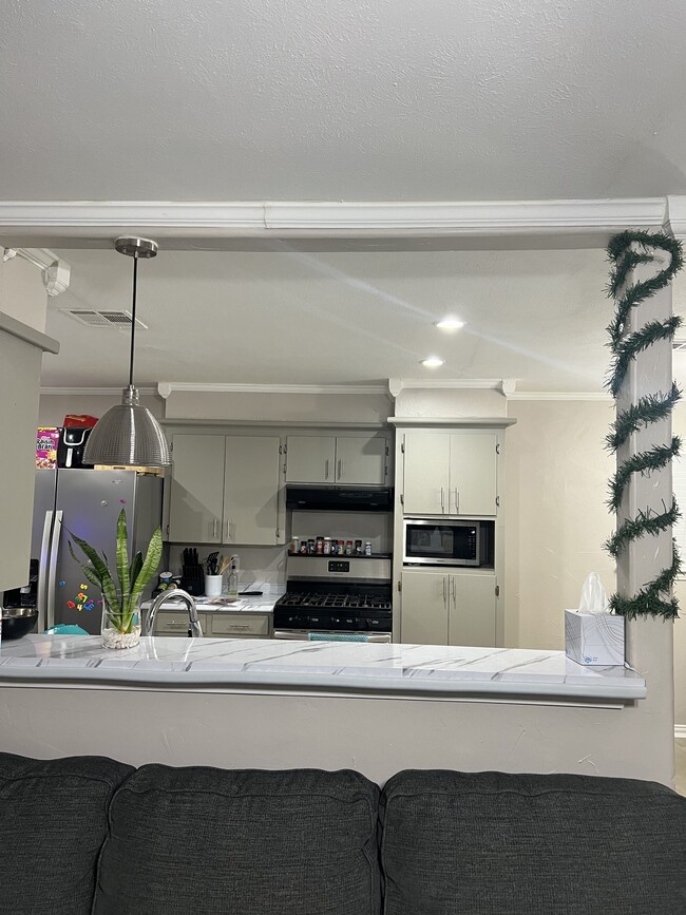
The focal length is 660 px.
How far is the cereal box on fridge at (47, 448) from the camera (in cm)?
478.5
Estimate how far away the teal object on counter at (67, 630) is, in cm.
321.9
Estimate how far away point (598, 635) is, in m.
1.95
